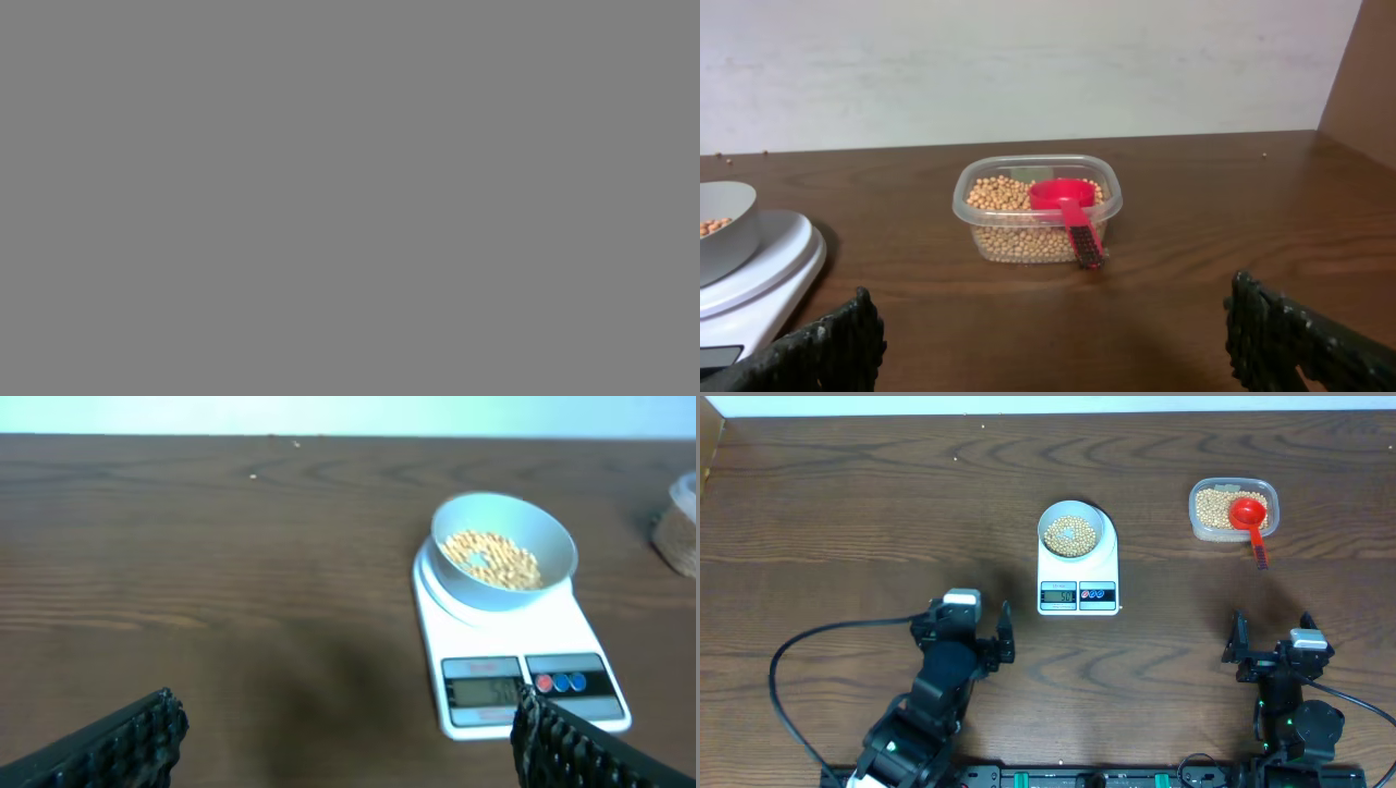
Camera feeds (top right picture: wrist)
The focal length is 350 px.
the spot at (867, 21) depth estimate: 0.51m
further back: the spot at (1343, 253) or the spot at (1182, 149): the spot at (1182, 149)
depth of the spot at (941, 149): 0.60m
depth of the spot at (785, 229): 0.34m
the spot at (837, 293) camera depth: 0.32m
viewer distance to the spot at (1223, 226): 0.40m
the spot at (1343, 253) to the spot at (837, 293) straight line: 0.50m
